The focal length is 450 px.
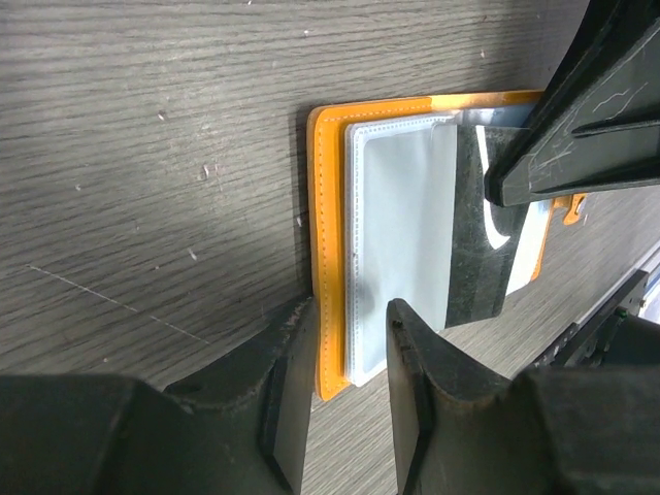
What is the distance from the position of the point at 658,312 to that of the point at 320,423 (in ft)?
2.05

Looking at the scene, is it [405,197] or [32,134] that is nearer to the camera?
[32,134]

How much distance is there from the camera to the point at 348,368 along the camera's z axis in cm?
16.3

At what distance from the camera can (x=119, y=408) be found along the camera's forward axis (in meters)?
0.03

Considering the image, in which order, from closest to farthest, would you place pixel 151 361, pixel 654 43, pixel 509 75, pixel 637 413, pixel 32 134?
1. pixel 637 413
2. pixel 32 134
3. pixel 151 361
4. pixel 654 43
5. pixel 509 75

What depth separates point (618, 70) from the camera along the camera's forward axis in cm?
15.2

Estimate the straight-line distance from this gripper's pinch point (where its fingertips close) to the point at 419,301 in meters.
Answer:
0.04

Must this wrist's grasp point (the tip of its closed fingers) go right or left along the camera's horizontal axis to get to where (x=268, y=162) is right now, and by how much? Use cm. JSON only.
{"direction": "left", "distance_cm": 2.3}

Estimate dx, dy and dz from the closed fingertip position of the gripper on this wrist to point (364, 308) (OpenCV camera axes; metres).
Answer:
(0.006, 0.003, 0.008)

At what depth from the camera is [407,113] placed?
0.15 meters

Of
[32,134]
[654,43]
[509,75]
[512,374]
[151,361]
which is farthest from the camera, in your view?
[512,374]

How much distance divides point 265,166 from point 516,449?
103 millimetres

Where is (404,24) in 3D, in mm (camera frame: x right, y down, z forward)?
(24, -73, 143)

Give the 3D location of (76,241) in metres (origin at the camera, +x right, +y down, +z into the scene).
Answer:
(-0.056, -0.001, 0.101)

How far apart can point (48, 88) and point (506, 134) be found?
0.15 meters

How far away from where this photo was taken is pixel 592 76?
0.504ft

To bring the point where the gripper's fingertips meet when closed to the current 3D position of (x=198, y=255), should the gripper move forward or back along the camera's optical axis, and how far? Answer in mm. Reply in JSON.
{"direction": "back", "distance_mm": 28}

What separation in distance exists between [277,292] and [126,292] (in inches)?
1.79

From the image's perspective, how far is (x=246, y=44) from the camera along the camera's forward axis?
112mm

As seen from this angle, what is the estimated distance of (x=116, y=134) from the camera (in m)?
0.10

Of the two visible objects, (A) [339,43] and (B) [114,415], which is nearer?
(B) [114,415]

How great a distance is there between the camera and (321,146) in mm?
130

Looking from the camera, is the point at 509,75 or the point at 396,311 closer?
the point at 396,311

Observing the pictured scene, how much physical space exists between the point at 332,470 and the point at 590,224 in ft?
0.82

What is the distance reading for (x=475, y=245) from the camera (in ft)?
0.60

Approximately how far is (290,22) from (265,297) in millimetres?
79

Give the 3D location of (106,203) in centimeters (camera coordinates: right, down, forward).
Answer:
(-5.0, -1.0, 10.3)
